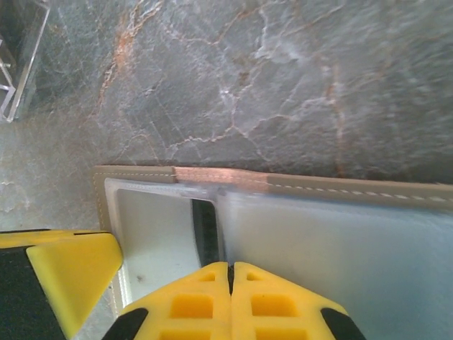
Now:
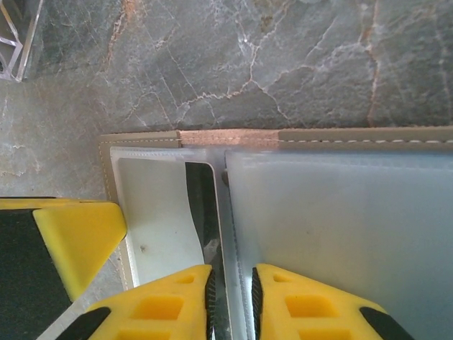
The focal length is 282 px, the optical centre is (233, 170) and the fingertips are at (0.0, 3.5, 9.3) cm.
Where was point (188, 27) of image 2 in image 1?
[174, 78]
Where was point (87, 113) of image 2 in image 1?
[78, 152]
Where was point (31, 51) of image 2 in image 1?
[23, 94]
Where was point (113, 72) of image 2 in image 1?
[105, 115]
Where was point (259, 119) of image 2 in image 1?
[242, 160]
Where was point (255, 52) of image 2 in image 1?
[235, 102]
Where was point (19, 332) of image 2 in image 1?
out of view
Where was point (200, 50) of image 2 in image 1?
[186, 99]
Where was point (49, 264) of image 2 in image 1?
[44, 303]
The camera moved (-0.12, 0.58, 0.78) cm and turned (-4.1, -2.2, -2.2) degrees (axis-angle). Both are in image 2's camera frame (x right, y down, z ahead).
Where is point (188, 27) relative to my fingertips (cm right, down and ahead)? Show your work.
Same point in image 1: (174, 78)
Lens distortion: small
With the camera's turn undone = (174, 78) rotated by (4.1, 2.2, 2.2) degrees = (188, 54)
Shift in y = 54 - 27 = 27 px
Pixels from centre = 54 - 170 = -116 px
Depth = (focal length × move down - pixels from centre × move ahead) / shift = (282 × 0.58 - (-116) × 0.78) / 27 = (163.56 - (-90.48)) / 27 = 254.04 / 27 = 9.4 cm
Right of the camera = (x - centre x) × depth / focal length = (188 - 233) × 9.4 / 282 = -1.5 cm
Down from the camera = (y - centre y) × depth / focal length = (27 - 170) × 9.4 / 282 = -4.8 cm
From the fingertips = (right, down, depth) - fingertips = (-1.5, -4.8, 9.4) - (0.0, 3.5, 9.3) = (-1.5, -8.3, 0.1) cm
Is that point where the fingertips would close? no
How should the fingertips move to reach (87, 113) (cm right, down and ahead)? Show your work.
Same point in image 1: (78, 152)
Lens distortion: small
With the camera's turn undone = (78, 152) rotated by (4.1, 2.2, 2.2) degrees = (92, 126)
Shift in y = 126 - 113 = 13 px
Pixels from centre = 126 - 170 = -44 px
Depth = (focal length × move down - pixels from centre × move ahead) / shift = (282 × 0.58 - (-44) × 0.78) / 13 = (163.56 - (-34.32)) / 13 = 197.88 / 13 = 15.2 cm
Right of the camera = (x - centre x) × depth / focal length = (87 - 233) × 15.2 / 282 = -7.9 cm
Down from the camera = (y - centre y) × depth / focal length = (113 - 170) × 15.2 / 282 = -3.1 cm
From the fingertips = (right, down, depth) - fingertips = (-7.9, -3.1, 15.2) - (0.0, 3.5, 9.3) = (-7.9, -6.6, 5.9) cm
Is that point where the fingertips would close? no
